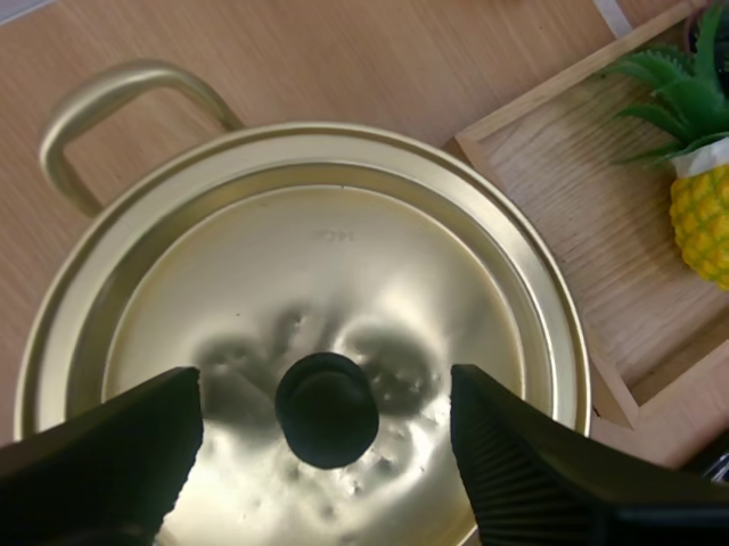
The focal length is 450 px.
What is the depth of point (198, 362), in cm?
13.2
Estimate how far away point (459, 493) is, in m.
0.141
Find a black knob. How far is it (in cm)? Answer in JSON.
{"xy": [327, 407], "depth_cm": 10.9}
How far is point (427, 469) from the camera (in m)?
0.138
